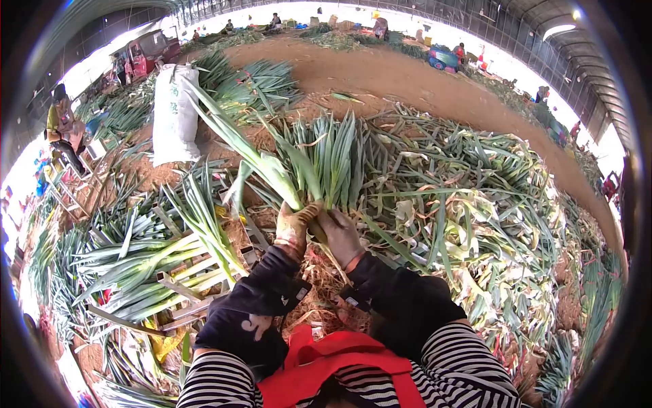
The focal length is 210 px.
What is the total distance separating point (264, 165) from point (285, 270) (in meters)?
0.20

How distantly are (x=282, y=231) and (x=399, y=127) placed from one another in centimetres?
152.9

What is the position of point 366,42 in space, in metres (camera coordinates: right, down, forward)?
(1.143, -3.923, 3.855)

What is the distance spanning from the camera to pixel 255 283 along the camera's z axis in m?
0.32

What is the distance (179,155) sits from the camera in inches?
48.65

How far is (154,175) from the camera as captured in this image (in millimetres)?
1211

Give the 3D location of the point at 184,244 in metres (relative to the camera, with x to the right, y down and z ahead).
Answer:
(-0.538, 0.163, 0.688)

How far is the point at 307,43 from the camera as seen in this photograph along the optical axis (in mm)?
3681

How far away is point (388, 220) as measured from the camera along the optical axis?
0.96m

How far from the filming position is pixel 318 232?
0.43 meters

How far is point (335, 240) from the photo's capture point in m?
0.39

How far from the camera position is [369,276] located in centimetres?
35.7

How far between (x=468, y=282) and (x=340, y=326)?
23.25 inches

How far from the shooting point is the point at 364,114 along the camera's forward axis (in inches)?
64.89

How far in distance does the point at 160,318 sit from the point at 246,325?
2.589 feet

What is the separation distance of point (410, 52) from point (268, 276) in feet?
17.58

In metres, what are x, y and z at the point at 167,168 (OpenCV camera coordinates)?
(-1.152, -0.262, 1.253)

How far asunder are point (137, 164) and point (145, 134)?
0.71 m
